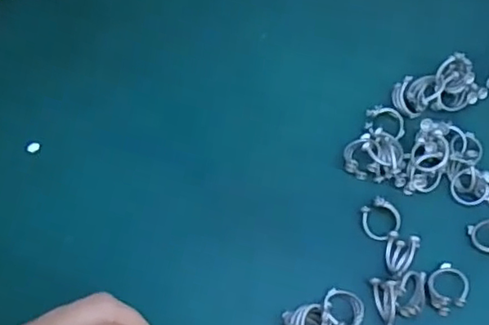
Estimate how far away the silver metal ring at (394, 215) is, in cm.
33.1
